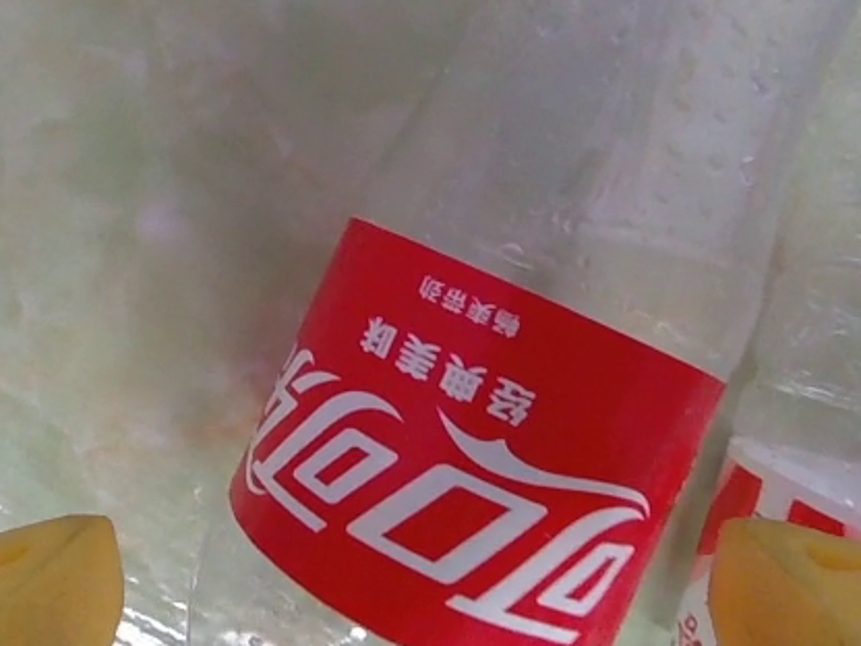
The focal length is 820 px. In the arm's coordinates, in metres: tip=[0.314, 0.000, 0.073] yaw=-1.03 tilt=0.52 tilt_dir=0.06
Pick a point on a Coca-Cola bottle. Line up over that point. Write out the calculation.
Coca-Cola bottle: pixel (470, 462)
Where the gripper would land: (412, 505)
Error right in the image: about 0.007 m
Error up in the image: about 0.005 m
Image right, in the arm's axes = (cos(yaw), sin(yaw)) = (cos(-1.03), sin(-1.03)) = (0.515, -0.857)
Image up, in the arm's axes = (-sin(yaw), cos(yaw)) = (0.857, 0.515)
Move = error right * image right + error up * image up = 0.007 * (0.515, -0.857) + 0.005 * (0.857, 0.515) = (0.008, -0.003) m
Target = tip + move = (0.314, 0.000) + (0.008, -0.003) = (0.322, -0.003) m
Length of the move = sqrt(0.008^2 + (-0.003)^2) = 0.009 m
Already lined up (within 0.02 m)? 0.009 < 0.02, so yes
